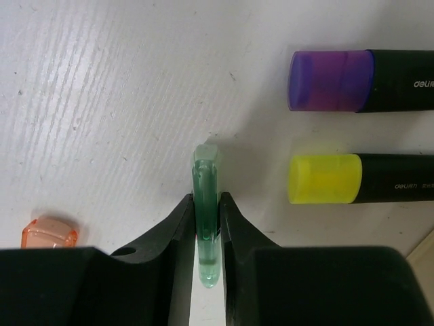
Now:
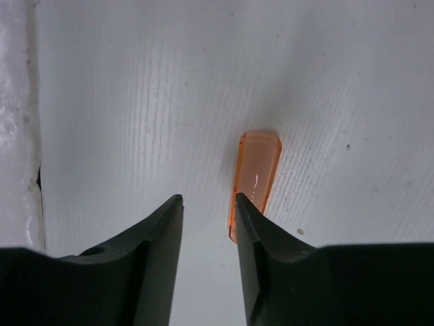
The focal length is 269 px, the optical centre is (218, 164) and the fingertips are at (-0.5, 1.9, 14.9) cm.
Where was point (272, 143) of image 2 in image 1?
[62, 240]
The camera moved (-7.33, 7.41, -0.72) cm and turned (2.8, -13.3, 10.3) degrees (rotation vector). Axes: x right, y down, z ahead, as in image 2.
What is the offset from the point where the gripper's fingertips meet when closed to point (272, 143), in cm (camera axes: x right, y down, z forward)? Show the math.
Same point in image 1: (62, 240)
Lens distortion: small
Corrected for the turn = (62, 240) rotated by (-2.8, 13.3, -10.3) degrees = (150, 266)
Parallax in y = 266 - 143 = 123 px
Pixels from centre = 266 - 164 = 102 px
Depth = (focal length · move down - pixels from centre · move ahead) / parallax = (269 · 7.41 - 102 · (-0.72)) / 123 = (1993.29 - (-73.44)) / 123 = 2066.73 / 123 = 16.8 cm
Right of the camera = (x - centre x) · depth / focal length = (272 - 218) · 16.8 / 269 = 3.4 cm
Down from the camera = (y - centre y) · depth / focal length = (143 - 164) · 16.8 / 269 = -1.3 cm
Offset = (right, down, depth) - fingertips = (3.4, -1.3, 16.8) - (-0.5, 1.9, 14.9) = (3.9, -3.2, 1.9) cm
Between the fingers? no
